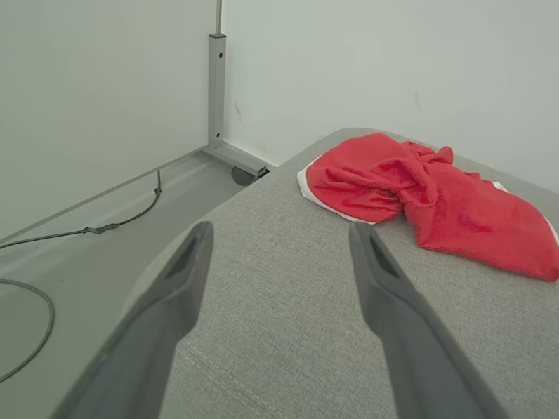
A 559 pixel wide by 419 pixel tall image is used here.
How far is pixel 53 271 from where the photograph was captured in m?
0.671

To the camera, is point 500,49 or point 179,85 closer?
point 500,49

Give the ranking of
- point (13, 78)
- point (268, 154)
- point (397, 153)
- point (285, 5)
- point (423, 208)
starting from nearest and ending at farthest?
point (423, 208) → point (397, 153) → point (13, 78) → point (285, 5) → point (268, 154)

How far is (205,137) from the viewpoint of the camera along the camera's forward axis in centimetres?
95.0

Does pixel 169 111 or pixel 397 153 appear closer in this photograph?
pixel 397 153

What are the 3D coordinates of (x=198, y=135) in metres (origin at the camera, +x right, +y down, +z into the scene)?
(-0.223, -0.204, 0.920)

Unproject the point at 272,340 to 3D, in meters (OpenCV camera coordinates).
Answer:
(-0.006, 0.097, 0.257)

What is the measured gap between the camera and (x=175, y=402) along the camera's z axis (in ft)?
0.749

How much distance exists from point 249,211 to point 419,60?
0.496m

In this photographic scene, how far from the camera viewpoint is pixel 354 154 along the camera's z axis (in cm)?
38.4

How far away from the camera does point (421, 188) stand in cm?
32.1

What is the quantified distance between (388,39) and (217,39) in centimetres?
40.4

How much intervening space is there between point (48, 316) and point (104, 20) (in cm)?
53.8

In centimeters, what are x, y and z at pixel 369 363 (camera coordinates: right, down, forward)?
(6.3, 10.9, 24.5)

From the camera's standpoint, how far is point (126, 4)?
0.605m

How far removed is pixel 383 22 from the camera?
0.643 meters

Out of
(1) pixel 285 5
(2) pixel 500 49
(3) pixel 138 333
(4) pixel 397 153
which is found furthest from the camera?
(1) pixel 285 5

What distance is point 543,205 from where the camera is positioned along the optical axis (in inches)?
16.03

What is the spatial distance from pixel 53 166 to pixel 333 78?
0.596 meters

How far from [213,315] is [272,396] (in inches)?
2.91

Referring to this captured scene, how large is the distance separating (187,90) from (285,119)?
9.87 inches

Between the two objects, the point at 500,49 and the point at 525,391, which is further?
the point at 500,49

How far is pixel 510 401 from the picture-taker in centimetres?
22.8
